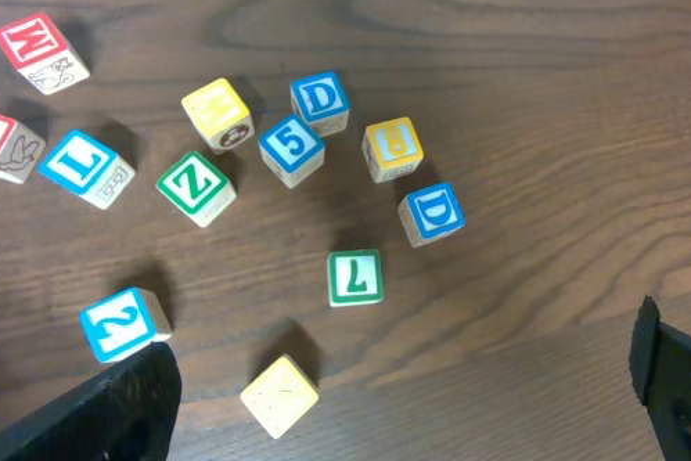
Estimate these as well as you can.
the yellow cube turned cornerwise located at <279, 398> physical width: 3.2 cm
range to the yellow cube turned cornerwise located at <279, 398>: 23.9 cm
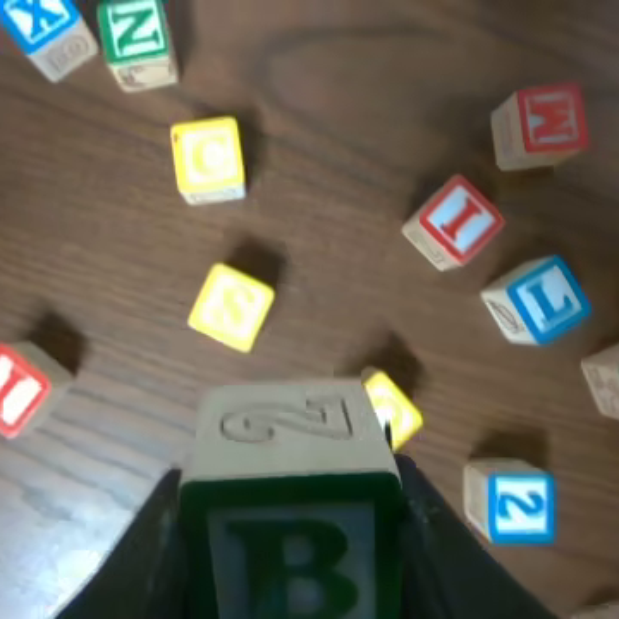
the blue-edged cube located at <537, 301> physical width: 3.9 cm
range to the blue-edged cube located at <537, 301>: 24.8 cm
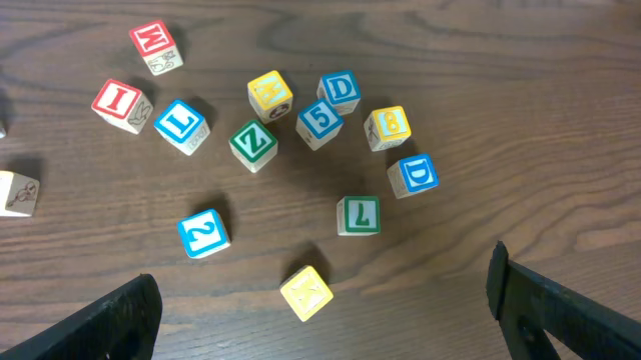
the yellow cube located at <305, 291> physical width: 3.1 cm
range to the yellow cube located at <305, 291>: 24.8 cm
